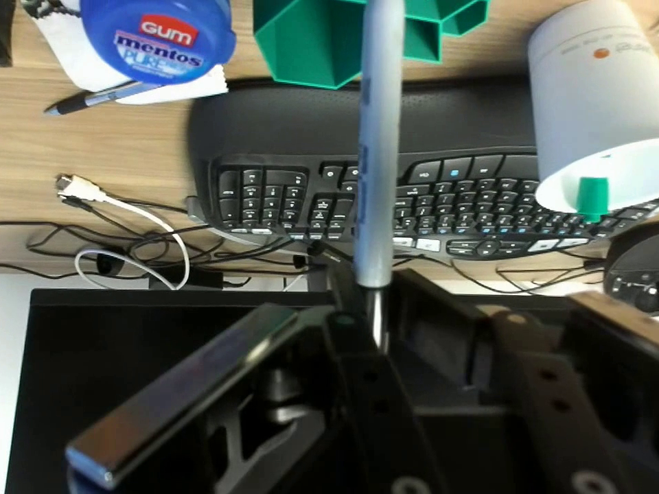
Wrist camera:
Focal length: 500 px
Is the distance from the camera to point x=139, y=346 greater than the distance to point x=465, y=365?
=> yes
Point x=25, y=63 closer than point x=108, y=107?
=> yes
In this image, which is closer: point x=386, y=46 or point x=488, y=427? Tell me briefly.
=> That's point x=488, y=427.
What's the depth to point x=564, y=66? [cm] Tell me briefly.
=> Depth: 29.2 cm.
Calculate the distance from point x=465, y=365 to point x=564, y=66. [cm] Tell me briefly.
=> It comes to 24.4 cm.
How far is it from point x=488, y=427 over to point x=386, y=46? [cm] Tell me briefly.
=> Estimated: 10.2 cm.
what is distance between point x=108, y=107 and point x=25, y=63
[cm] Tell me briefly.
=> 6.1 cm
